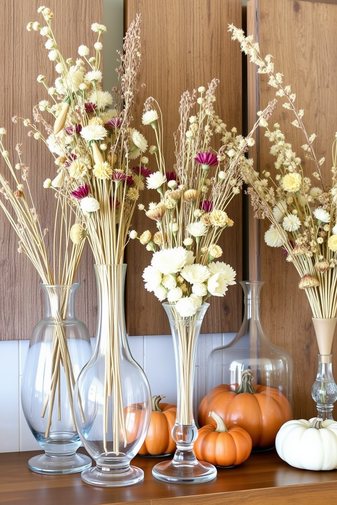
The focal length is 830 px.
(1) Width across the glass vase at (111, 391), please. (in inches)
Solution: 3.9in
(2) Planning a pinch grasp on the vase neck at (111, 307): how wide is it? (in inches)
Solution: 1.4in
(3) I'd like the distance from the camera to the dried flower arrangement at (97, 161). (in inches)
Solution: 43.0in
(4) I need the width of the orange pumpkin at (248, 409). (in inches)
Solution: 5.3in
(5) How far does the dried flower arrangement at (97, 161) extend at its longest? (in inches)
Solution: 22.8in
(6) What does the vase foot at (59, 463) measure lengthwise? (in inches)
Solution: 3.5in
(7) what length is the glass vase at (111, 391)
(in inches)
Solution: 11.6in
